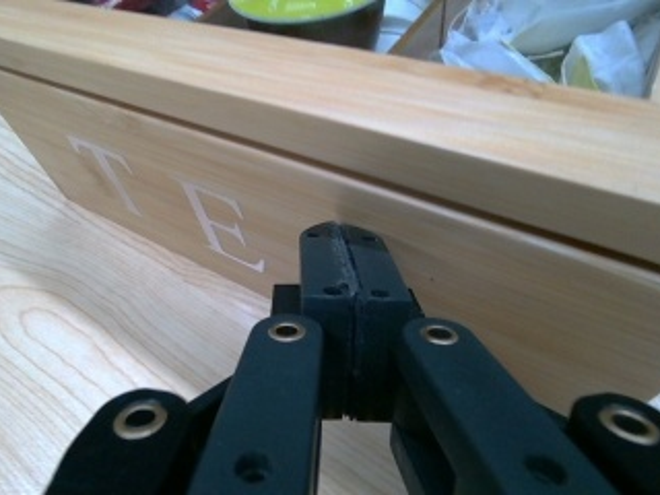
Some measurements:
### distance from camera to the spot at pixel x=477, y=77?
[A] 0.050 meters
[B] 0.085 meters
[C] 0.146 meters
B

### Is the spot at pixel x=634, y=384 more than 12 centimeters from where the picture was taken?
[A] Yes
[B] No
B

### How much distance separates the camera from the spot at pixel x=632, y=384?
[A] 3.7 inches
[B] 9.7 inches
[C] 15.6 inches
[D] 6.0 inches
A

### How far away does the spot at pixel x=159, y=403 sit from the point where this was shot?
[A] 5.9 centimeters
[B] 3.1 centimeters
A

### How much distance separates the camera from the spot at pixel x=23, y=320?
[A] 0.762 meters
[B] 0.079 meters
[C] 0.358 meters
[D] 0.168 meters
D

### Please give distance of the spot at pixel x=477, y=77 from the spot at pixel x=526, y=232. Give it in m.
0.030 meters

